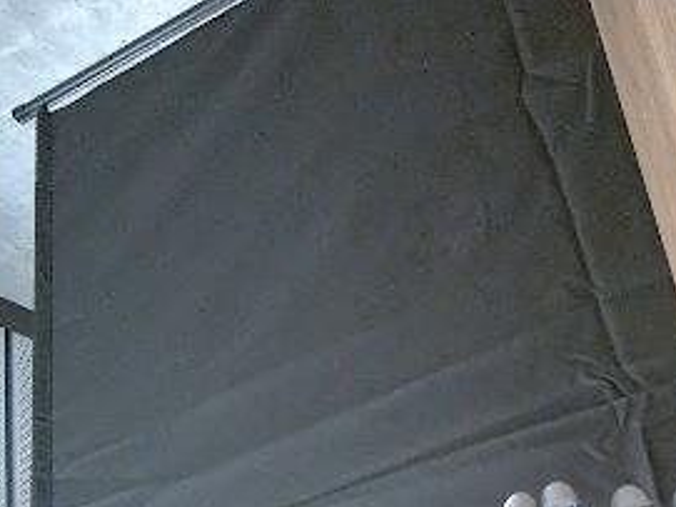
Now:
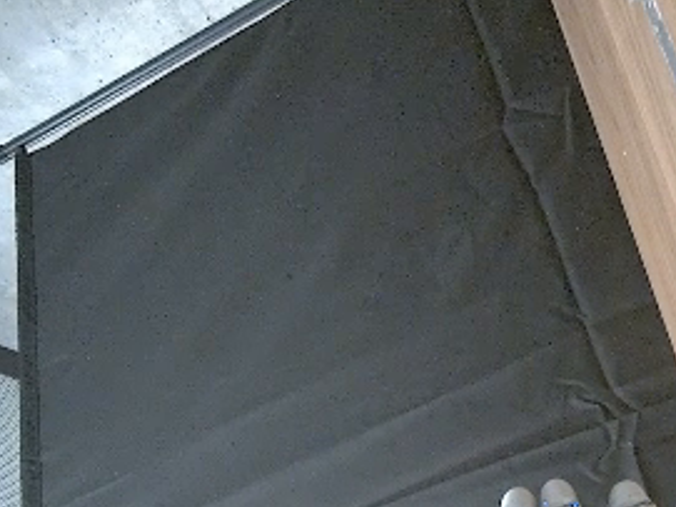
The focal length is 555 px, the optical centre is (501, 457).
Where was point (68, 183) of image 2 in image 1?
[87, 143]
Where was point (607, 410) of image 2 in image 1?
[616, 388]
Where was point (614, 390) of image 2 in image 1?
[624, 368]
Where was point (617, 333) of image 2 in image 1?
[630, 308]
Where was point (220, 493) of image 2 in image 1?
[224, 457]
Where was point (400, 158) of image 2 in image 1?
[415, 123]
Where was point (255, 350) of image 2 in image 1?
[263, 315]
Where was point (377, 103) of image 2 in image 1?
[395, 66]
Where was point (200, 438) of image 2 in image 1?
[206, 401]
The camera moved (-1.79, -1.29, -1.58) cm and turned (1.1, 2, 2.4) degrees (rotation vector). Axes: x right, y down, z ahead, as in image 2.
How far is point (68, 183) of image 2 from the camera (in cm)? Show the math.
Same point in image 1: (87, 143)
Lens distortion: small, but non-square pixels can throw off triangulation
Depth ~ 88.6 cm
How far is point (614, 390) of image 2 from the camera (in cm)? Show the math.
Same point in image 1: (624, 368)
Lens distortion: small, but non-square pixels can throw off triangulation
Depth ~ 60.6 cm
